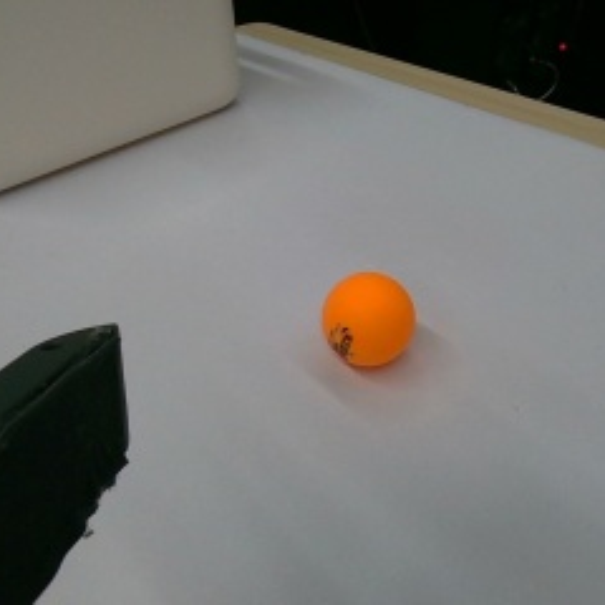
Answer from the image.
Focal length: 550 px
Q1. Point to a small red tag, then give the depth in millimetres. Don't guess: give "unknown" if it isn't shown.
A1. unknown

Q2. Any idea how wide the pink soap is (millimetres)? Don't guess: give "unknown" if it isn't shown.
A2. unknown

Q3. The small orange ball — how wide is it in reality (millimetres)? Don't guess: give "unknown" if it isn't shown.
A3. 39 mm

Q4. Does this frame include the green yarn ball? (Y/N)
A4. N

